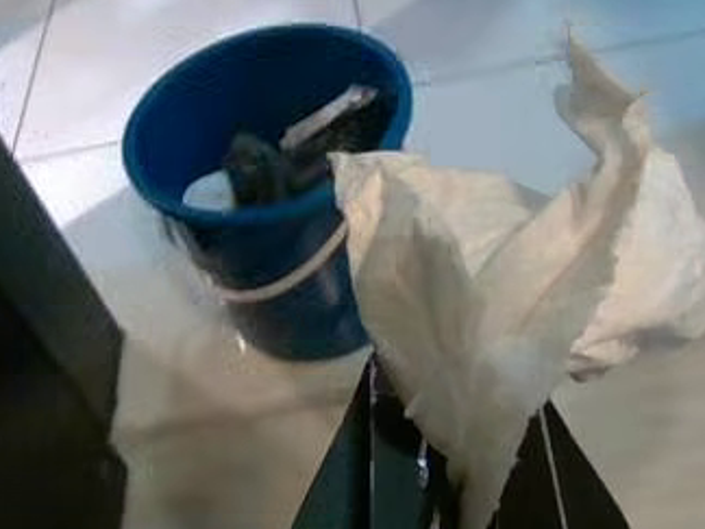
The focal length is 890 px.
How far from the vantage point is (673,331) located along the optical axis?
9.0 cm

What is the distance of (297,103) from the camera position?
945 mm

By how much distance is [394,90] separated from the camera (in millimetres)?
831

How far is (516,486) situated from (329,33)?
2.772 ft

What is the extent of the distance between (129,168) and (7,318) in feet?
0.565

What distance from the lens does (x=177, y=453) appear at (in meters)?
0.940

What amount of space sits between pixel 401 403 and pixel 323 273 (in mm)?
740

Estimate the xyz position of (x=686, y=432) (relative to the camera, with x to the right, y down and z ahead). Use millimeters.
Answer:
(314, 156, 847)

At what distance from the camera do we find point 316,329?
0.892 m

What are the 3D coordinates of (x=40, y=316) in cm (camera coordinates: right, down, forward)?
(-28.8, 4.7, 83.8)

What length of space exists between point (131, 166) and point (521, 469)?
801 mm

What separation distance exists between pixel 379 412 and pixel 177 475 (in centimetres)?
88.2

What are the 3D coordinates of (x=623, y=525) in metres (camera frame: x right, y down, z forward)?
(0.022, 0.021, 0.074)

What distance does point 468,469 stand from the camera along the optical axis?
0.245 feet

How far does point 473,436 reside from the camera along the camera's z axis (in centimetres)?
7.5

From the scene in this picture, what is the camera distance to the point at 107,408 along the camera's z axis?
951mm

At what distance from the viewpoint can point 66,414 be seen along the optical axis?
0.848 metres
